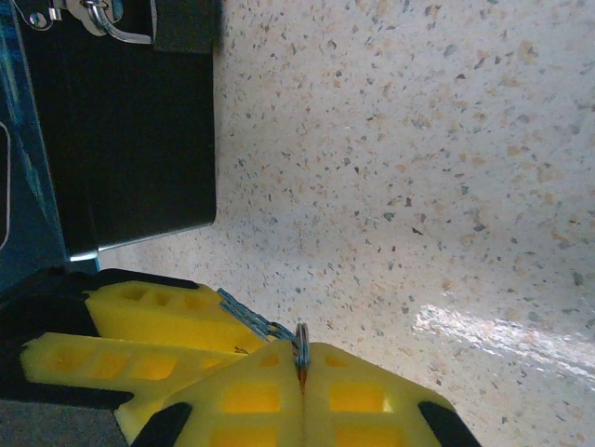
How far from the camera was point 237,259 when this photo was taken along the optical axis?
0.734ft

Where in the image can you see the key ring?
(300, 340)

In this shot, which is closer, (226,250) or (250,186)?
(250,186)

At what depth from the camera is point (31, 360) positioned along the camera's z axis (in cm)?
9.2

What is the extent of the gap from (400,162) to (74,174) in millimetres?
148

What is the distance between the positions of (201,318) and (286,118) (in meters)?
0.091

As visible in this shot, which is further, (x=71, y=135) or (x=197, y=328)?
(x=71, y=135)

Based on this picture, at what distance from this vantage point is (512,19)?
87 mm

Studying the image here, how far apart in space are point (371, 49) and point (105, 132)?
0.129 metres

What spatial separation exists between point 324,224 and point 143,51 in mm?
120

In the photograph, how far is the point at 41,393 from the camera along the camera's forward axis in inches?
3.27

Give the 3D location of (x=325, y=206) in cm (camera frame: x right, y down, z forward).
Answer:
(1.1, -0.9, 15.3)

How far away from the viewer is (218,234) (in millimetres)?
237

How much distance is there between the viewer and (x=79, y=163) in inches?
6.69

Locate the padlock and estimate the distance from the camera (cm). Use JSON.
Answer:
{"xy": [186, 23], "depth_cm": 16.9}

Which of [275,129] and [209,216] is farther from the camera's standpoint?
[209,216]

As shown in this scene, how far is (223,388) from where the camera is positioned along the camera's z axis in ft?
0.225

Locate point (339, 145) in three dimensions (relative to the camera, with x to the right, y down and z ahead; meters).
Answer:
(0.016, -0.031, 0.140)

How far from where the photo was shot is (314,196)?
157 mm
